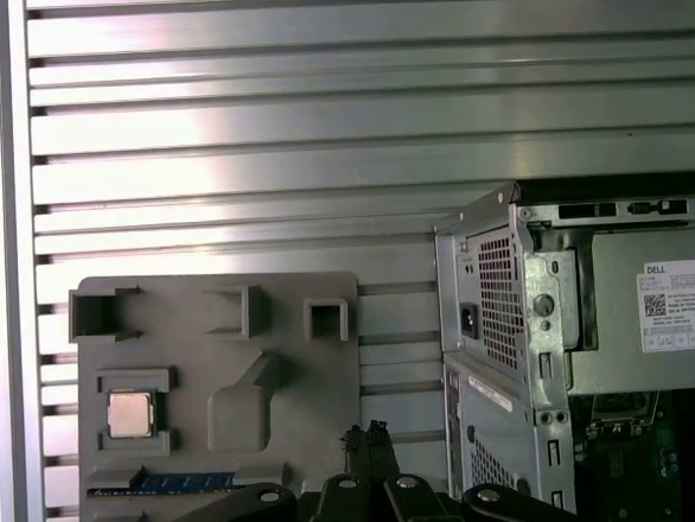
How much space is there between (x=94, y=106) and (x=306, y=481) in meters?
0.34

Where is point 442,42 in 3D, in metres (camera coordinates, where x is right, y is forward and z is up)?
(0.079, 0.388, 0.181)

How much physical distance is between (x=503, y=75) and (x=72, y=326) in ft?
1.26

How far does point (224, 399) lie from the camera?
0.23 meters

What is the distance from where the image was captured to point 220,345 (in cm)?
36.3

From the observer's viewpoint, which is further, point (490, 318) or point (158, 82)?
point (158, 82)

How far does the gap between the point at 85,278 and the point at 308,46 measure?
25.8cm

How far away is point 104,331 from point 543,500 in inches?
12.28

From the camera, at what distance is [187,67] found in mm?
379

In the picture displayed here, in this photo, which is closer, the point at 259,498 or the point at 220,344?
the point at 259,498

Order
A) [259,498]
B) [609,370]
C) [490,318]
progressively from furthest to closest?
[490,318]
[609,370]
[259,498]

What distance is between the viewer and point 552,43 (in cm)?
39.2

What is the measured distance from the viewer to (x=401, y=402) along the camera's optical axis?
0.37 metres

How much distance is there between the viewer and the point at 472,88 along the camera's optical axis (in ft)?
1.27

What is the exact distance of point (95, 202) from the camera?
372 millimetres

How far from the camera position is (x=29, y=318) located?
1.196 ft

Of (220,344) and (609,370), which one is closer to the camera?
(609,370)

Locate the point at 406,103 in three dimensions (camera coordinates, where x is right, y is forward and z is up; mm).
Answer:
(48, 384, 128)

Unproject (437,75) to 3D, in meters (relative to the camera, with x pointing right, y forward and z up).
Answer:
(0.074, 0.386, 0.153)

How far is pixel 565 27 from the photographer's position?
1.287ft

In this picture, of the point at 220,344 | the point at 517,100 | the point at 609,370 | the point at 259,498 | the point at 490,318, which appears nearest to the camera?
the point at 259,498

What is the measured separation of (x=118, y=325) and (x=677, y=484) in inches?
17.86

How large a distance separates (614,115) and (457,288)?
0.656 feet
